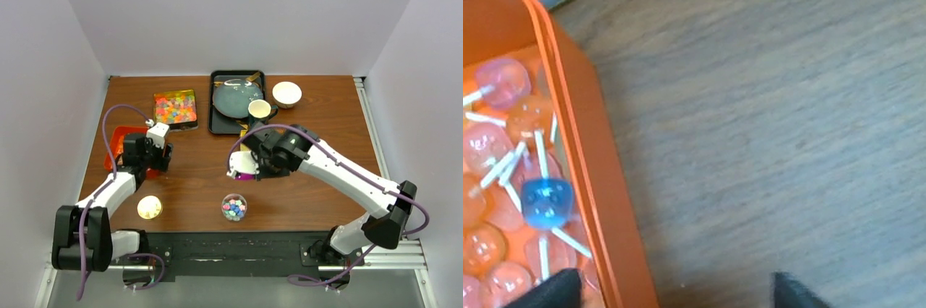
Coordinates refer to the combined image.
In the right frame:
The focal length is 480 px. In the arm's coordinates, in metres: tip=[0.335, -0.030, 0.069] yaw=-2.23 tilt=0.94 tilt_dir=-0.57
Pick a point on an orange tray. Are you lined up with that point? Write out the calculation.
Orange tray: pixel (598, 161)
Going straight down, the gripper lands at: (698, 272)
Error right in the image ~ -0.032 m
Error up in the image ~ 0.041 m
Image right, in the arm's axes = (cos(yaw), sin(yaw)) = (cos(-2.23), sin(-2.23)) = (-0.612, -0.790)
Image up, in the arm's axes = (-sin(yaw), cos(yaw)) = (0.790, -0.612)
Move = error right * image right + error up * image up = -0.032 * (-0.612, -0.790) + 0.041 * (0.790, -0.612) = (0.052, 0.000) m
Goal = tip + move = (0.335, -0.030) + (0.052, 0.000) = (0.387, -0.030) m
Length of the move = sqrt(0.052**2 + 0.000**2) = 0.052 m
Lined up (within 0.02 m)? 0.052 >= 0.02, so no
